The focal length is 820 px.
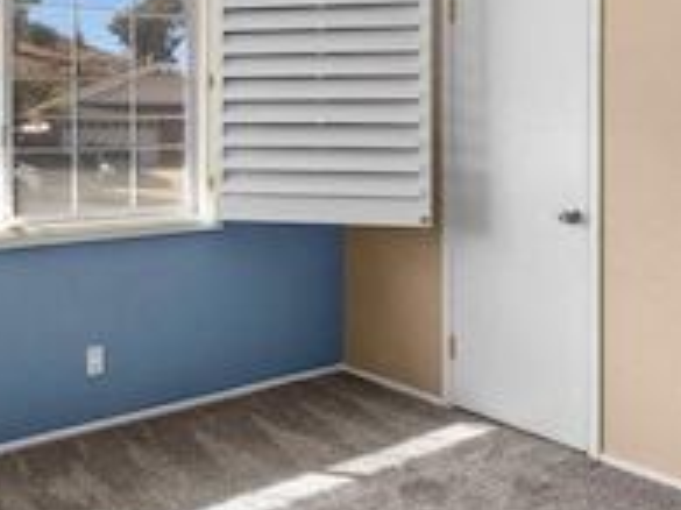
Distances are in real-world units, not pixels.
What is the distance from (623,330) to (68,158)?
2152mm

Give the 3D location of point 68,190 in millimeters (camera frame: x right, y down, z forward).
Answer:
(-1108, -263, 3162)

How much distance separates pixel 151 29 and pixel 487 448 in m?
2.13

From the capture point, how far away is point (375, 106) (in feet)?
11.1

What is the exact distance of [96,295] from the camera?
3.19 metres

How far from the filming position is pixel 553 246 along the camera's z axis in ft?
11.1

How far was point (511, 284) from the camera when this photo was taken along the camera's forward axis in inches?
139

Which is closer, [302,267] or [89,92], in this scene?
[89,92]

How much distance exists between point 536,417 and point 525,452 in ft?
0.64

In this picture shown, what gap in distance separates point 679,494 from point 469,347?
2.99 feet

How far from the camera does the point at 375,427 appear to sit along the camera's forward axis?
11.6 ft

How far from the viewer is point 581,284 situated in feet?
10.8

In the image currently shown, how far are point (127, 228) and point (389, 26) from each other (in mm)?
1341

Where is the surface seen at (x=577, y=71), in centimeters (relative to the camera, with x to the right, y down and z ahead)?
(84, -70, 316)

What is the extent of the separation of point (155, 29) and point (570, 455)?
2.32 metres

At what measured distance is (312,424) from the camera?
351cm

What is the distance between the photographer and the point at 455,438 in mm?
3483

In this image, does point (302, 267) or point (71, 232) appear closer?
point (71, 232)

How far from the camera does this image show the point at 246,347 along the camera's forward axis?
3786 mm

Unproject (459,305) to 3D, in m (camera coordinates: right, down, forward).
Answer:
(0.46, 0.18, 3.73)
